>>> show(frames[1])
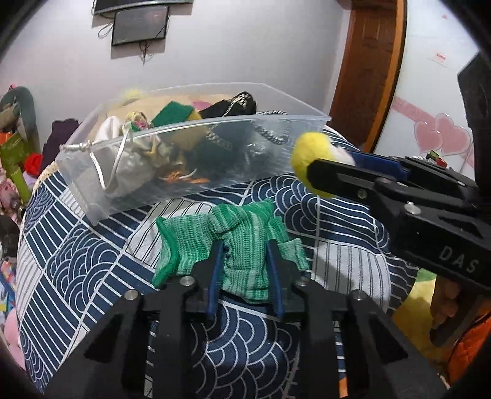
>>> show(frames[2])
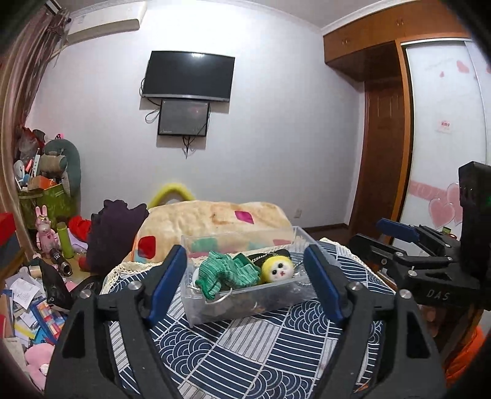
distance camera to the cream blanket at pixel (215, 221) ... 79 cm
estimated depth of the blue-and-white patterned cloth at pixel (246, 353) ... 19 cm
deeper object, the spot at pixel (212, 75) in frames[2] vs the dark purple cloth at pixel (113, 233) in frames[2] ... the spot at pixel (212, 75) in frames[2]
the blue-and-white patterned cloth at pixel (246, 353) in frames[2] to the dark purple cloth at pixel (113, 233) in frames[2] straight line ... 65 cm
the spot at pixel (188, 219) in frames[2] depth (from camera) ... 77 cm
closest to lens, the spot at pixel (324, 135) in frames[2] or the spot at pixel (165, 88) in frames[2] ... the spot at pixel (165, 88) in frames[2]
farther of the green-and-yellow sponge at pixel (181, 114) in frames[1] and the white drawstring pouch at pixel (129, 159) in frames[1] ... the green-and-yellow sponge
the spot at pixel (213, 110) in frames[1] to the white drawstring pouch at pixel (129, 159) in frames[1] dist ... 11 cm
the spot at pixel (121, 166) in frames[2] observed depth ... 132 cm
